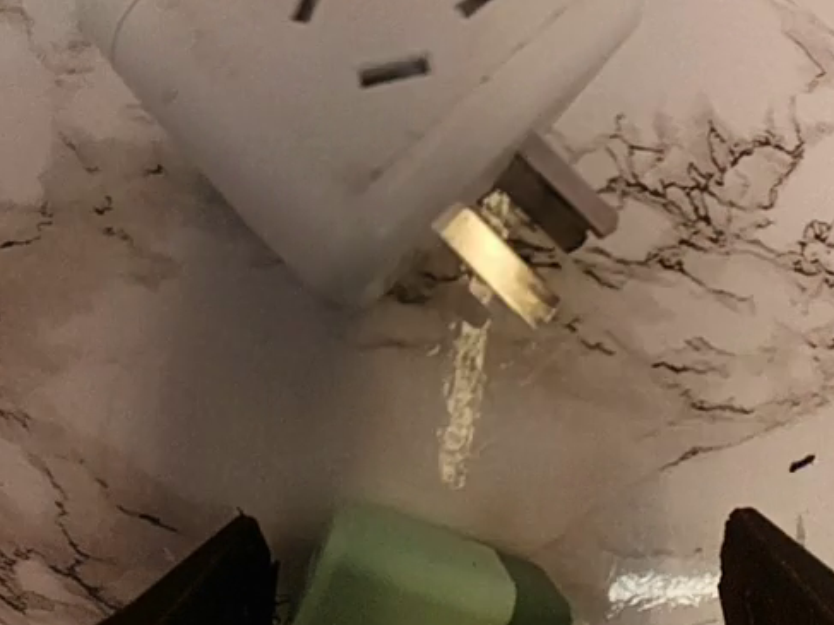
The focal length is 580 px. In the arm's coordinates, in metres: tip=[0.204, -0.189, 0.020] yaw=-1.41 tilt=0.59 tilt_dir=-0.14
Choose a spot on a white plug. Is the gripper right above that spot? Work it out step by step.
White plug: pixel (348, 21)
Where the gripper would land: (496, 552)
Error right in the image ≈ -0.024 m
Error up in the image ≈ 0.073 m
Image right, in the arm's axes = (cos(yaw), sin(yaw)) = (cos(-1.41), sin(-1.41)) = (0.160, -0.987)
Image up, in the arm's axes = (-sin(yaw), cos(yaw)) = (0.987, 0.160)
Move = error right × image right + error up × image up = -0.024 × (0.160, -0.987) + 0.073 × (0.987, 0.160) = (0.068, 0.035) m
New position = tip + move = (0.204, -0.189) + (0.068, 0.035) = (0.272, -0.154) m
Distance to move = √(0.068² + 0.035²) = 0.076 m
Lined up (within 0.02 m)? 0.076 ≥ 0.02, so no
